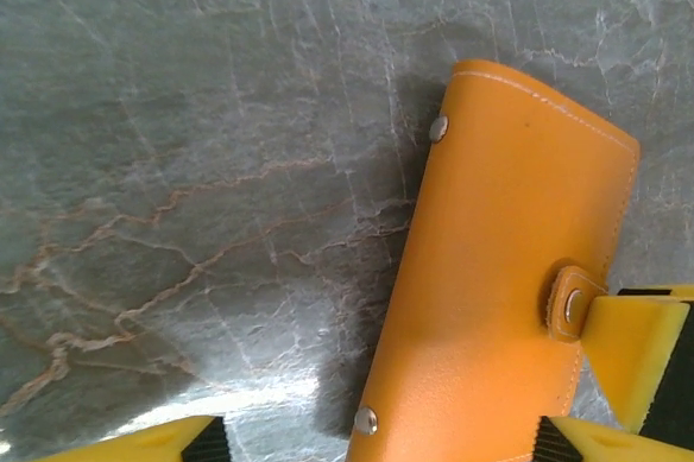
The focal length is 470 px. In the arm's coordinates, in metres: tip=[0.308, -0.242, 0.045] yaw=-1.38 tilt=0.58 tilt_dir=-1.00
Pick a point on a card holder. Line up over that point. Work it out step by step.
Card holder: at (499, 274)
Where the gripper would land: (315, 373)
Offset right in the picture ≈ 0.043 m
Offset up in the picture ≈ 0.024 m
Picture right, in the arm's axes = (cos(yaw), sin(yaw)) = (cos(-1.38), sin(-1.38)) = (0.190, -0.982)
Picture up, in the arm's axes = (-sin(yaw), cos(yaw)) = (0.982, 0.190)
Move = offset right × picture right + offset up × picture up = 0.043 × (0.190, -0.982) + 0.024 × (0.982, 0.190) = (0.032, -0.038) m
New position = tip + move = (0.308, -0.242) + (0.032, -0.038) = (0.340, -0.280) m
Distance to move = √(0.032² + (-0.038)²) = 0.050 m
Lined up already (within 0.02 m)? 0.050 ≥ 0.02, so no
